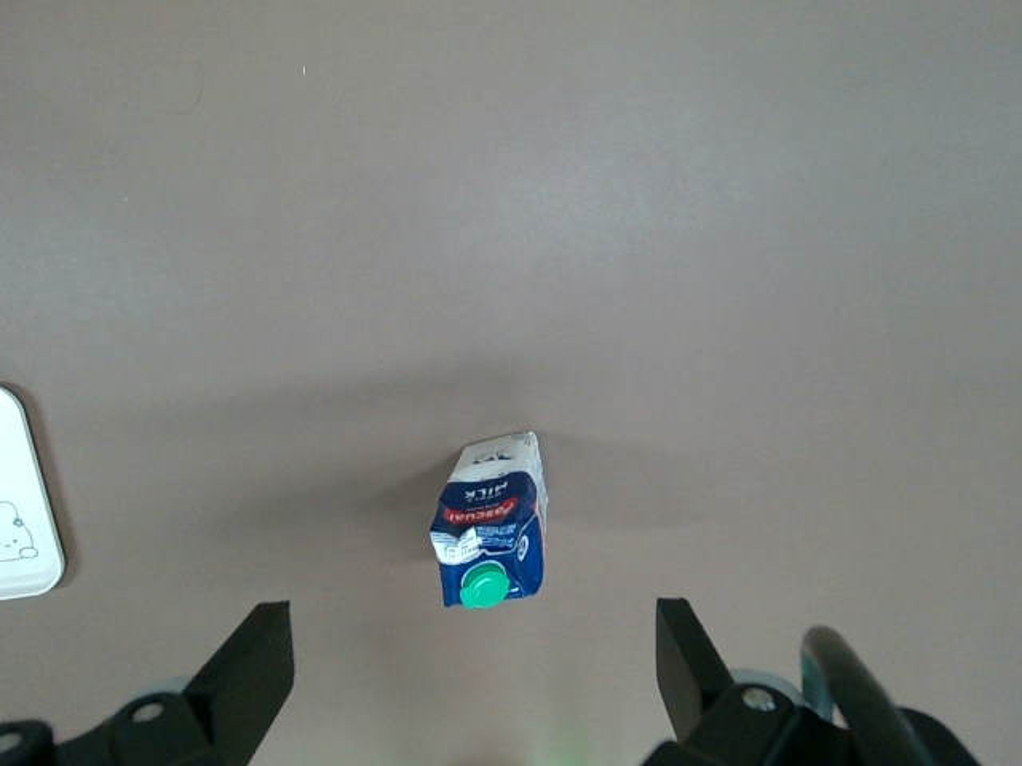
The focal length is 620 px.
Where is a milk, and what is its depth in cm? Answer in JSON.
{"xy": [491, 540], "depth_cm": 42.1}
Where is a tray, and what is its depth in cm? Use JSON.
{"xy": [21, 511], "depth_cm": 61.7}
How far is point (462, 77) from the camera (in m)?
0.561
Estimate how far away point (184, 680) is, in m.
0.661
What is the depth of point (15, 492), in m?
0.613
